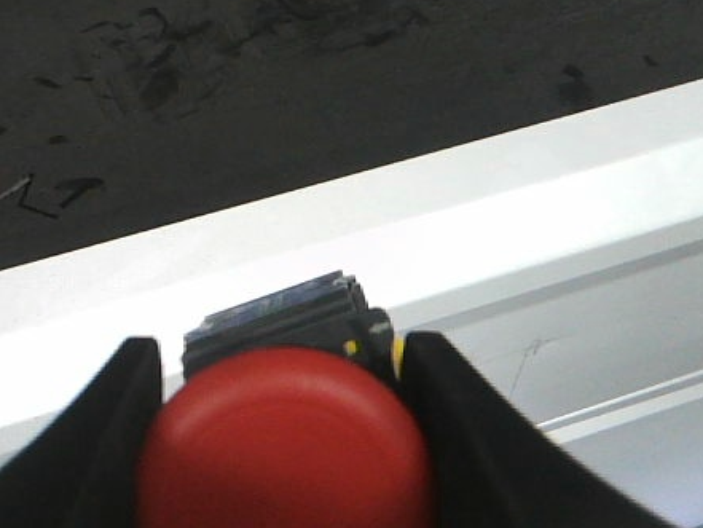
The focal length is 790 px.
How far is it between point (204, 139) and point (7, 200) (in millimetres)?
90

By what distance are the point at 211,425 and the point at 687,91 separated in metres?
0.306

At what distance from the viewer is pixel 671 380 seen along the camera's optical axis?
18.83 inches

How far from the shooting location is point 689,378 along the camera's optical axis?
1.592 feet

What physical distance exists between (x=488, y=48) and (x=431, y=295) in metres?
0.152

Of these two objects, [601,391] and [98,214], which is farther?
[601,391]

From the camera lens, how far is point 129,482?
9.4cm

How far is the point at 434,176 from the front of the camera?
1.016 feet

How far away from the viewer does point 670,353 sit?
44.1 cm

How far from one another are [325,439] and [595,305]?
11.14 inches

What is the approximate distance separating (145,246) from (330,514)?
0.696 ft

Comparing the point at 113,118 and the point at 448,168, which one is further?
the point at 113,118

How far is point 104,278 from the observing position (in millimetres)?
280

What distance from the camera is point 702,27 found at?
0.395 metres

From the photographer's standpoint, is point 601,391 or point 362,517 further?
point 601,391

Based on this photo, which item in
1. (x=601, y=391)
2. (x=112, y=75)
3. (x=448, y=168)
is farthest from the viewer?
(x=601, y=391)

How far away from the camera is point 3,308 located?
0.271m

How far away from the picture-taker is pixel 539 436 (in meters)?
0.091

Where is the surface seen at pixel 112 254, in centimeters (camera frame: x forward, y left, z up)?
(28.5, 8.8, 0.3)

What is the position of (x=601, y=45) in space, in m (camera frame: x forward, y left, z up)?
(0.387, -0.121, 0.106)

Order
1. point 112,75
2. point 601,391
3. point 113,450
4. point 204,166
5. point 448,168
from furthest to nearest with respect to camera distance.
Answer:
point 601,391
point 112,75
point 204,166
point 448,168
point 113,450

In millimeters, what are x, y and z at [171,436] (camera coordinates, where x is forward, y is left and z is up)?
(93, 21, -20)

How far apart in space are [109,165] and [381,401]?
27.8cm
